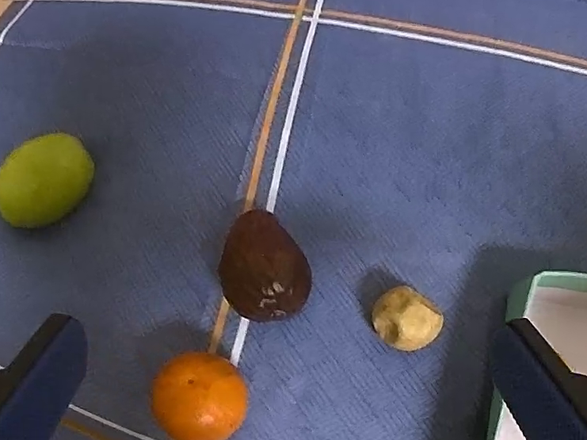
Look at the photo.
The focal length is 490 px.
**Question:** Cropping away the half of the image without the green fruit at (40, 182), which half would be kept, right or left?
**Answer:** Left

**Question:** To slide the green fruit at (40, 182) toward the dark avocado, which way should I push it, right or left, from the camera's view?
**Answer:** Right

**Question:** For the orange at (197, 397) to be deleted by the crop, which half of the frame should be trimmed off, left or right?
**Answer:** Left

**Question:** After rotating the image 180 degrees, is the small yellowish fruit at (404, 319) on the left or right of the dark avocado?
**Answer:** Left

